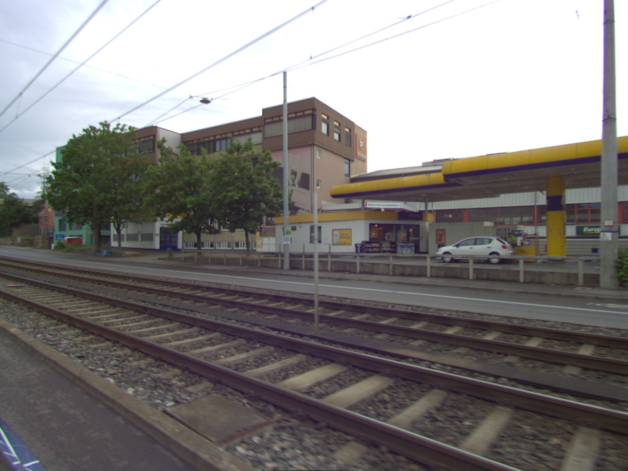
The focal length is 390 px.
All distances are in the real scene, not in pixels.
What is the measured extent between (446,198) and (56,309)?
2532 centimetres

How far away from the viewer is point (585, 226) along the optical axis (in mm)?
36880

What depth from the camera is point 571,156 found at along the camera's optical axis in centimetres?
1691

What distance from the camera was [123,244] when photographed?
54561mm

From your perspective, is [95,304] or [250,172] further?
[250,172]

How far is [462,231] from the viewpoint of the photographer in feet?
91.9

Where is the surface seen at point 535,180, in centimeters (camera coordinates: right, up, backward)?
(1198, 286, -2122)

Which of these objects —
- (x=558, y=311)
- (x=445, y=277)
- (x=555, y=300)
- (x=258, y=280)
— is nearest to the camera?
(x=558, y=311)

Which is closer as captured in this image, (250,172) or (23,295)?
(23,295)

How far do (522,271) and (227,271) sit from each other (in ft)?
59.2

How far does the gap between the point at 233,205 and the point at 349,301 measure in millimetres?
16499

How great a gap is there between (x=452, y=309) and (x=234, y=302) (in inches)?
239

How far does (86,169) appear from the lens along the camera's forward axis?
41.8 metres

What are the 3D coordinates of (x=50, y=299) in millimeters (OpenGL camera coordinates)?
(-8287, -1955, -12265)

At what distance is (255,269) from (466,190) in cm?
1441

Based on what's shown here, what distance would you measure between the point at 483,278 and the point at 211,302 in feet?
38.7

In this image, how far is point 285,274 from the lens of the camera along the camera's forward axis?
23865 mm

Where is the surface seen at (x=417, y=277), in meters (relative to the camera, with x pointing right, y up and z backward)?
(5.02, -1.99, -19.04)

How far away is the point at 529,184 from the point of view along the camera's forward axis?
2144cm

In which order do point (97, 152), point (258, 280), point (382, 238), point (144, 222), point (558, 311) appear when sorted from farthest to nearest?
point (144, 222) > point (97, 152) > point (382, 238) > point (258, 280) > point (558, 311)

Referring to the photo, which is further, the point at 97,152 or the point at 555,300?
the point at 97,152

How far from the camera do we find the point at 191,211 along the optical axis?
28.4 metres

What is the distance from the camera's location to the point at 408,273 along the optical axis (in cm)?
1933
